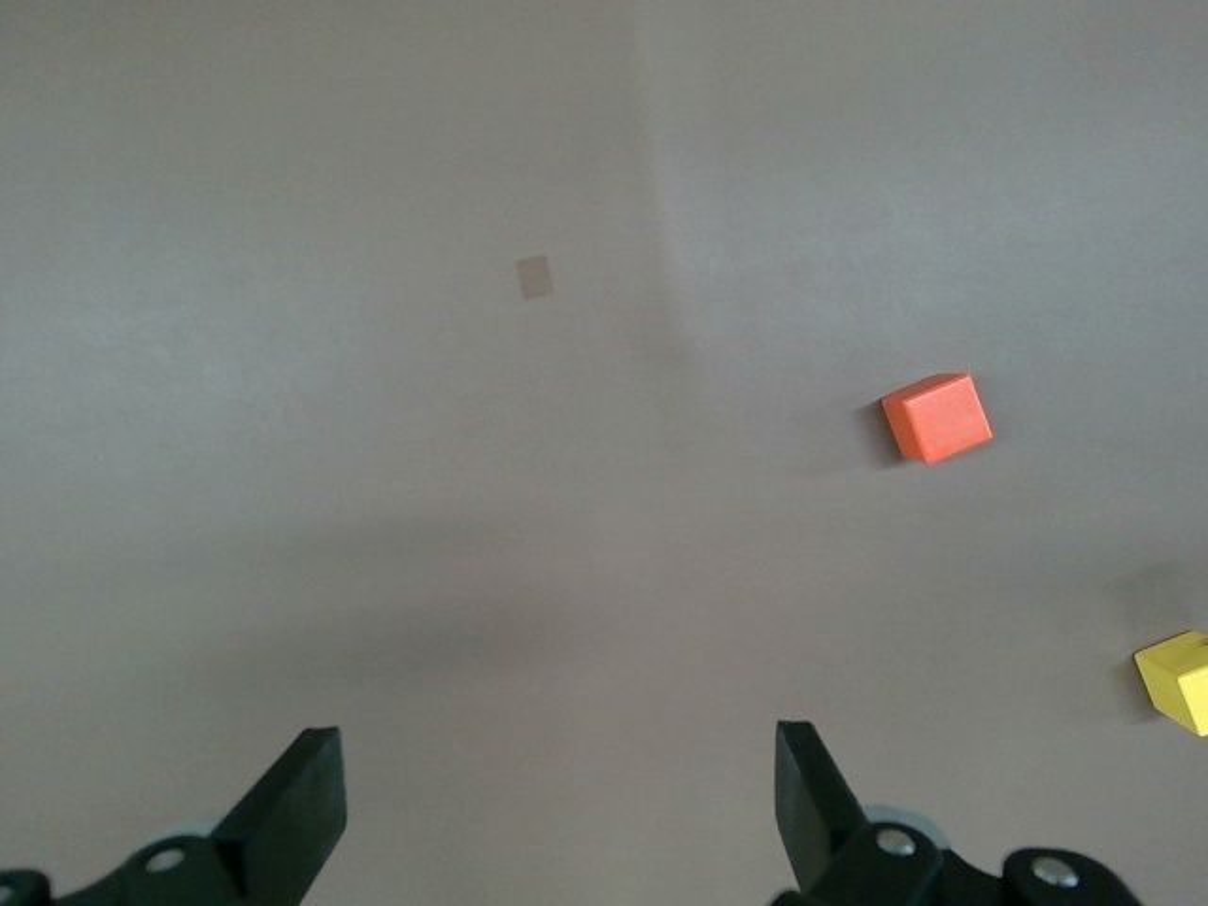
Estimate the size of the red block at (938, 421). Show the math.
True size ≈ 5.6 cm
Opposite edges: (923, 381), (951, 455)
Apparent size = √((951 − 923)² + (455 − 381)²) = 79 px
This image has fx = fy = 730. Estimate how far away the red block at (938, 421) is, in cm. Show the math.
Distance from the camera = focal length × true size ÷ apparent size = 730 × 5.6 ÷ 79 = 51.7 cm
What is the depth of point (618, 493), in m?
0.559
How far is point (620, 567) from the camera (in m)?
0.566
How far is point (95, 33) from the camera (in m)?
0.531
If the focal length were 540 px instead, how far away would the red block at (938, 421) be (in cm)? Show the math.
Distance from the camera = focal length × true size ÷ apparent size = 540 × 5.6 ÷ 79 = 38.3 cm
